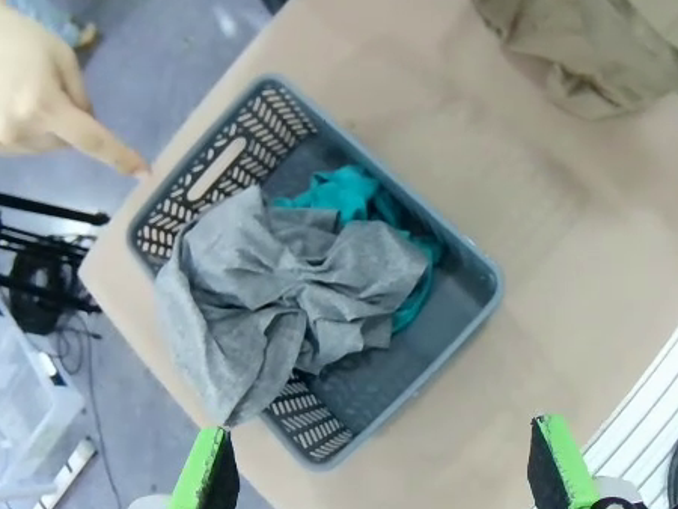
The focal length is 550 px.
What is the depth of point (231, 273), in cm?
43.7
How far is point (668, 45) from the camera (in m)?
0.359
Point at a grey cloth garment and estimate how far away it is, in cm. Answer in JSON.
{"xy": [270, 292], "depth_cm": 45.1}
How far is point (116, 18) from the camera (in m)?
1.940
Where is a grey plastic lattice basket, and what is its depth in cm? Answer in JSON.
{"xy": [273, 139], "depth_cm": 56.9}
